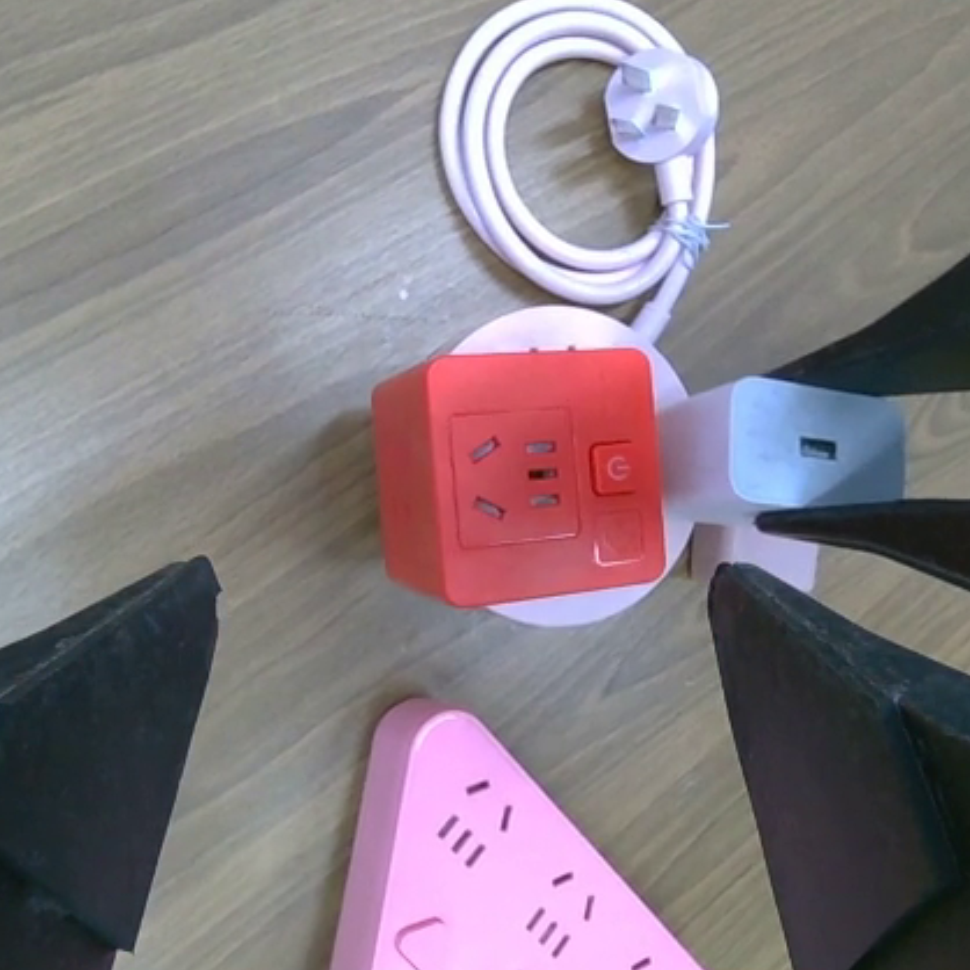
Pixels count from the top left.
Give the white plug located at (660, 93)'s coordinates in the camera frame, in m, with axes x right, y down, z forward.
(0.053, -0.126, 0.296)
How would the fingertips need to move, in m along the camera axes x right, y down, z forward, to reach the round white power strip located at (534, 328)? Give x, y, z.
(0.017, -0.063, 0.130)
